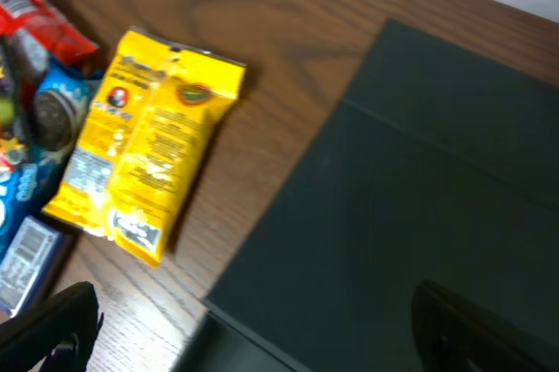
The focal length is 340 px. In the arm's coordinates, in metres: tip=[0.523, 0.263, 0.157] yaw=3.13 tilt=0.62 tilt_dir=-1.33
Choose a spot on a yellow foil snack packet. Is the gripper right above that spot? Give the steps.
Yellow foil snack packet: pixel (168, 93)
Where the gripper would land: (279, 276)
Error right in the picture ≈ -0.088 m
Error up in the picture ≈ 0.131 m
Picture right, in the arm's axes = (cos(yaw), sin(yaw)) = (cos(3.13), sin(3.13)) = (-1.000, 0.012)
Picture up, in the arm's axes = (-sin(yaw), cos(yaw)) = (-0.012, -1.000)
Move = error right × picture right + error up × picture up = -0.088 × (-1.000, 0.012) + 0.131 × (-0.012, -1.000) = (0.086, -0.132) m
New position = tip + move = (0.523, 0.263) + (0.086, -0.132) = (0.609, 0.131) m
Distance to move = √(0.086² + (-0.132)²) = 0.158 m
Lined up (within 0.02 m)? 0.158 ≥ 0.02, so no
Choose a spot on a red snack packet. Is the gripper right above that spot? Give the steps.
Red snack packet: pixel (26, 20)
Where the gripper would land: (279, 276)
Error right in the picture ≈ -0.214 m
Error up in the picture ≈ 0.203 m
Picture right, in the arm's axes = (cos(yaw), sin(yaw)) = (cos(3.13), sin(3.13)) = (-1.000, 0.012)
Picture up, in the arm's axes = (-sin(yaw), cos(yaw)) = (-0.012, -1.000)
Move = error right × picture right + error up × picture up = -0.214 × (-1.000, 0.012) + 0.203 × (-0.012, -1.000) = (0.212, -0.206) m
New position = tip + move = (0.523, 0.263) + (0.212, -0.206) = (0.735, 0.057) m
Distance to move = √(0.212² + (-0.206)²) = 0.296 m
Lined up (within 0.02 m)? 0.296 ≥ 0.02, so no
